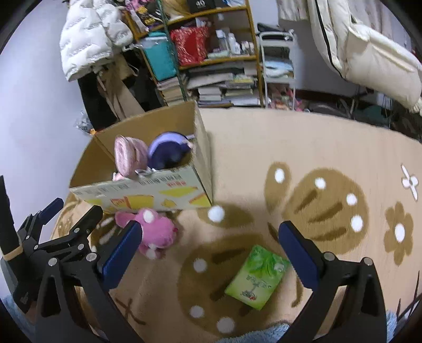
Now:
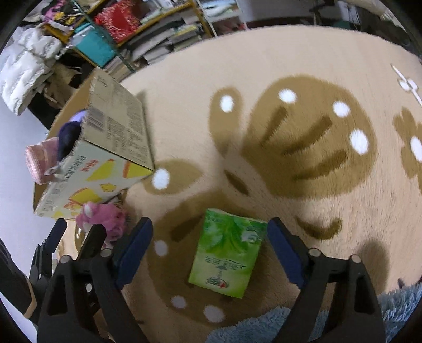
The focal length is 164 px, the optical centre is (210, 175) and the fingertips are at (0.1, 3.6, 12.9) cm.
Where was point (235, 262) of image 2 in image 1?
[265, 282]
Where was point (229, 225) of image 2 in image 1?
[269, 258]
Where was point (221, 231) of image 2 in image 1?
[262, 260]
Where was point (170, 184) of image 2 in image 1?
[223, 220]
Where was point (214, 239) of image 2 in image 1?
[257, 264]
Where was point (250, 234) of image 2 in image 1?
[280, 266]
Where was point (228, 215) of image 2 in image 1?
[269, 251]
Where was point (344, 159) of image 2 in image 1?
[344, 233]
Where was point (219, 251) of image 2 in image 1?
[258, 273]
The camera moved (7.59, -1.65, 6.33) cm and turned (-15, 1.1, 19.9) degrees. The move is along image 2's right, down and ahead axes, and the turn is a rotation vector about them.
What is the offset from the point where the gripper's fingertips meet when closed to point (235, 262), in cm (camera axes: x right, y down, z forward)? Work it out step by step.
Match in image 1: (265, 282)
Lens distortion: too large to triangulate
Estimated depth ≈ 12.0 cm
Right of the camera ≈ 2.0 cm
Down from the camera ≈ 7.2 cm
Offset = (right, down, depth) − fingertips = (2.0, 7.2, 12.0) − (0.1, 3.6, 12.9) = (1.9, 3.6, -0.9) cm
Between the fingers? no
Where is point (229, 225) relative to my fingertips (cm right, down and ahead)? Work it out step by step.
Match in image 1: (269, 258)
Lens distortion: too large to triangulate
Estimated depth ≈ 12.8 cm
Right of the camera ≈ 1.6 cm
Down from the camera ≈ 4.1 cm
Offset = (right, down, depth) − fingertips = (1.6, 4.1, 12.8) − (0.1, 3.6, 12.9) = (1.5, 0.5, -0.1) cm
Between the fingers? yes
